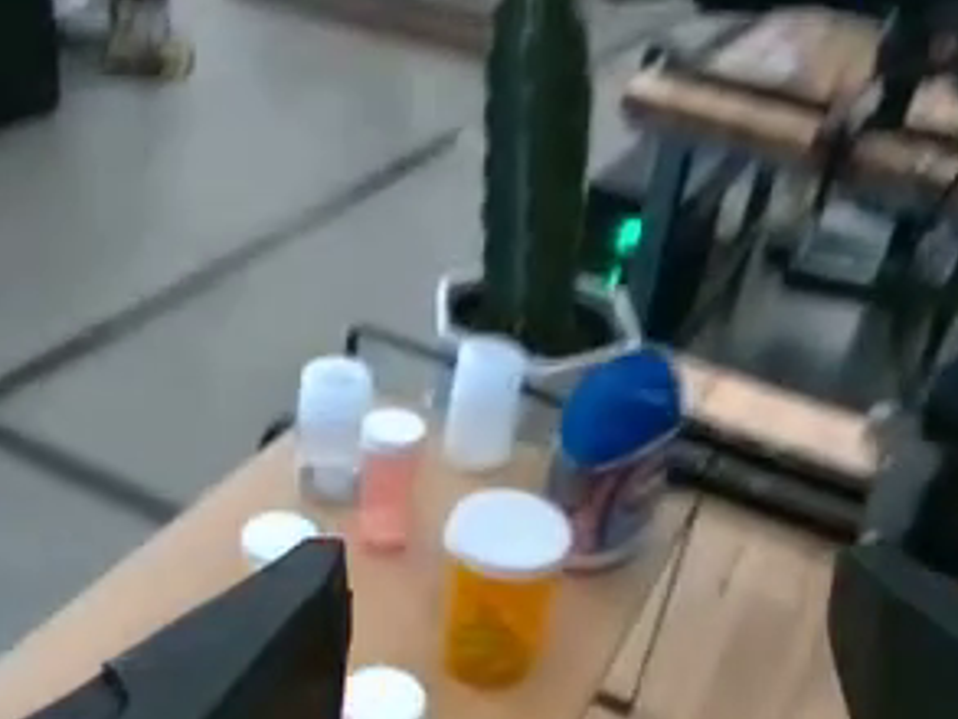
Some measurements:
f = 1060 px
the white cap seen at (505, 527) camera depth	40 centimetres
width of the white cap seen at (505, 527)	5 centimetres
